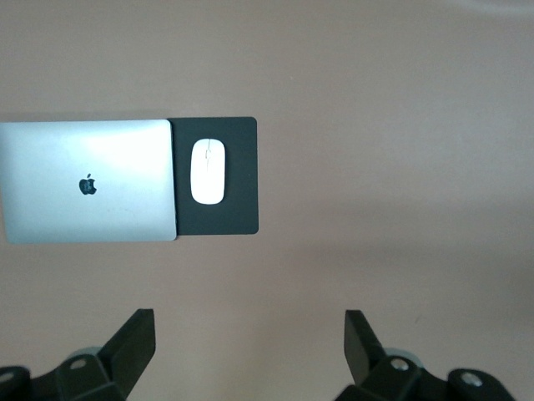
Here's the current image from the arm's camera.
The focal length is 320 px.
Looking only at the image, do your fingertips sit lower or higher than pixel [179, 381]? higher
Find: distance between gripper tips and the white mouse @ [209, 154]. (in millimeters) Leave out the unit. 430
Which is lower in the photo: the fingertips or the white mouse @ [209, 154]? the fingertips
